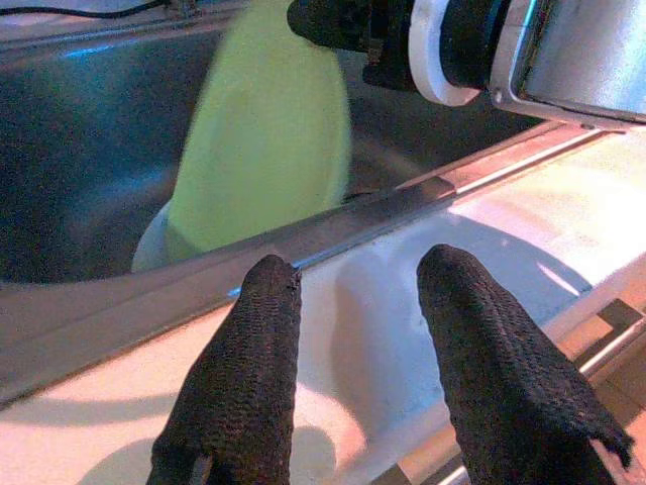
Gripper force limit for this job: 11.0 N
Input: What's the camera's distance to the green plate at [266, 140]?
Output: 26.6 cm
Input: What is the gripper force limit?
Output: 11.0 N
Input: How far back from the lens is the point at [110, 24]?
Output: 38.4 cm
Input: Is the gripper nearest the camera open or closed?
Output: Open
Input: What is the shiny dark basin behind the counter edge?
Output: A metal sink
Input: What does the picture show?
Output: A robot gripper's two dark fingers are over a pale counter edge, while another robot arm holds a yellow-green plate-like object over a metal sink.
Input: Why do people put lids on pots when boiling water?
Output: A lid traps heat so the water boils faster.
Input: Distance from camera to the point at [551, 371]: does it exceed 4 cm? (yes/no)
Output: Yes
